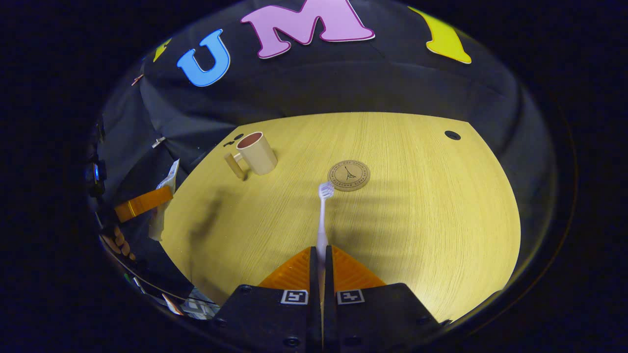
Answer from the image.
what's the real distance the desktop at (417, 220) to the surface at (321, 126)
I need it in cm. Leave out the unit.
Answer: 45
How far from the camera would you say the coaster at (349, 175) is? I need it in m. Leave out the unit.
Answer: 0.34
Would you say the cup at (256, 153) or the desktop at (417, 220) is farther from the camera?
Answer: cup
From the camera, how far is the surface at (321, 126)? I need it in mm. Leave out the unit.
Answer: 524
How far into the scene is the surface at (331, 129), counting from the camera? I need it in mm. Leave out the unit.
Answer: 497
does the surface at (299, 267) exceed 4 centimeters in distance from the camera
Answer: yes
